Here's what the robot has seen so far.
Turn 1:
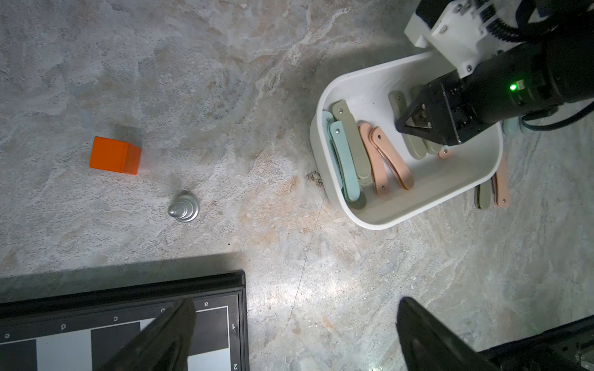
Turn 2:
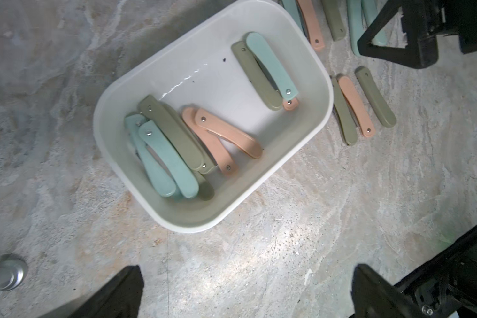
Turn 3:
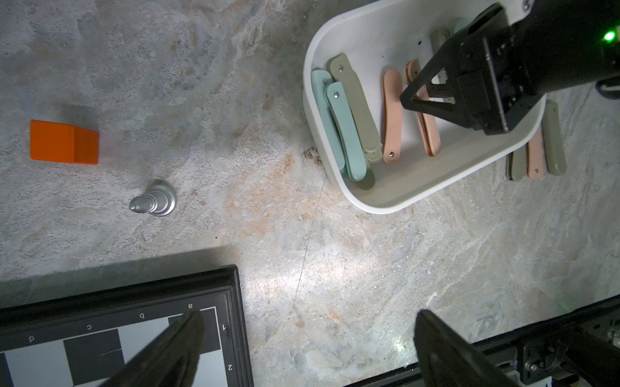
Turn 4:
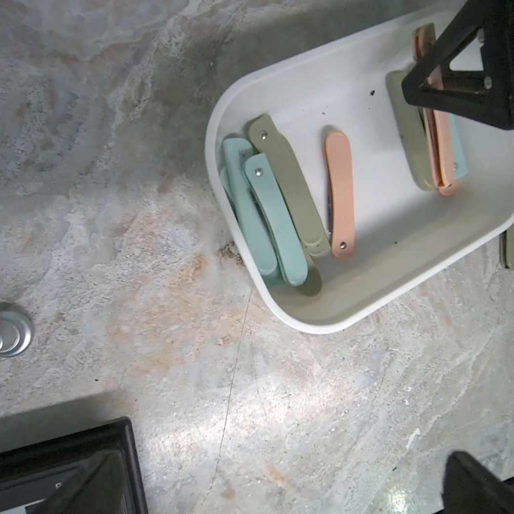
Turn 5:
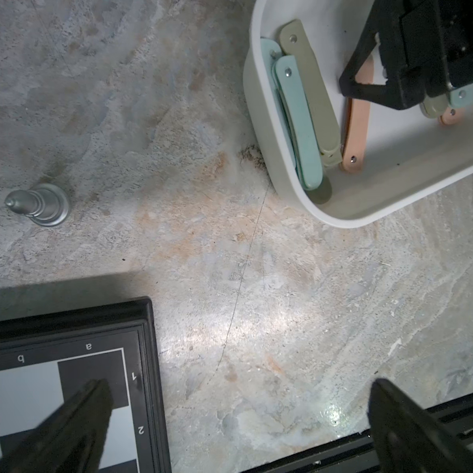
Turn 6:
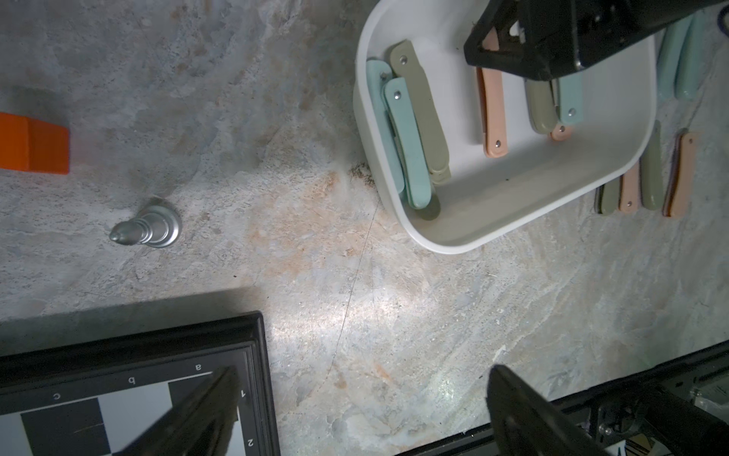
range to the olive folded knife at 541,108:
243 mm
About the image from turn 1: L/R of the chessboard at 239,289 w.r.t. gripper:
left
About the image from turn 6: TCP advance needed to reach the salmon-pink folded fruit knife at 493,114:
178 mm
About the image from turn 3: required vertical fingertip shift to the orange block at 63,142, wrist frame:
47 mm up
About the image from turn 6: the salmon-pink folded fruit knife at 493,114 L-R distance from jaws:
116 mm right
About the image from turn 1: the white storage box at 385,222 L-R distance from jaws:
102 mm right
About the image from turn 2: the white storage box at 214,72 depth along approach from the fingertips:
239 mm
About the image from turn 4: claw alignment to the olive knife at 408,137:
115 mm right, 61 mm up
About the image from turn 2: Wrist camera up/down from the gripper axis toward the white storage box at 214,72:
up
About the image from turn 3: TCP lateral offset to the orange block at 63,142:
193 mm left
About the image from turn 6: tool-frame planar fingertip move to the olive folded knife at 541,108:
173 mm right, 77 mm up
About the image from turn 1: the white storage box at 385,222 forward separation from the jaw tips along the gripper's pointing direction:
128 mm
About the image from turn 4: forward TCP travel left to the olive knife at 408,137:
253 mm
